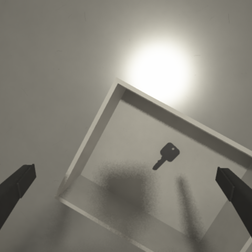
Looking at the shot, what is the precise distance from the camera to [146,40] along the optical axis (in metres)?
0.31

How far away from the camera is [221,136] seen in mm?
227

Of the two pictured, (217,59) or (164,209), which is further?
(164,209)

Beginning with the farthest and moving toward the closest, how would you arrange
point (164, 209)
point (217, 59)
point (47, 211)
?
1. point (47, 211)
2. point (164, 209)
3. point (217, 59)

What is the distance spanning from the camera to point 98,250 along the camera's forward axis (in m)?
0.35

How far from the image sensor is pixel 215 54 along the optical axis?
298mm

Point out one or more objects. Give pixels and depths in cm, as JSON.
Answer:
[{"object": "key", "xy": [167, 155], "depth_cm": 31.3}, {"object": "bin", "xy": [170, 191], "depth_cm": 32.1}]

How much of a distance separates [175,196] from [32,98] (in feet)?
0.88

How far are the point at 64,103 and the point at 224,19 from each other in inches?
10.26

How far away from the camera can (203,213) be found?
0.32 metres

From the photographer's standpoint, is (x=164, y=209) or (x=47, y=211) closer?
(x=164, y=209)

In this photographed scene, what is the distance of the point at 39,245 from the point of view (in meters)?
0.36

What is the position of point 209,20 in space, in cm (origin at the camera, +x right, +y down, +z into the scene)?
(11.6, -14.8, 29.4)

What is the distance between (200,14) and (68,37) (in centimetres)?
19.3

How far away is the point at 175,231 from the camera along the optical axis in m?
0.32

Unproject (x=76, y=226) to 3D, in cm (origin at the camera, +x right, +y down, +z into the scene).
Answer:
(-8.1, 16.5, 34.7)

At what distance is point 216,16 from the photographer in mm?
293

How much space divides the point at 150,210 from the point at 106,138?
0.13 meters
